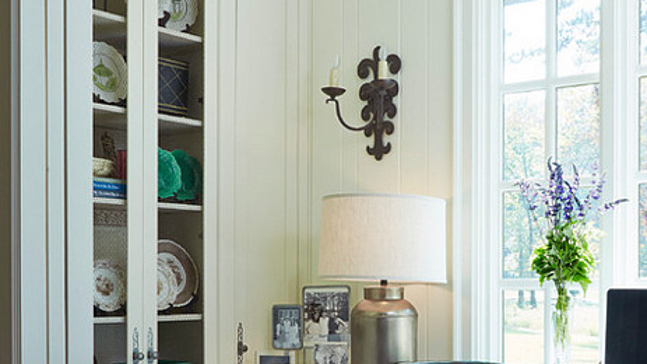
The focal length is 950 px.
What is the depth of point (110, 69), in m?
3.217
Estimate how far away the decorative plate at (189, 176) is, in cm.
347.9
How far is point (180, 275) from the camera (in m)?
3.466
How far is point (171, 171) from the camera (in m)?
3.402
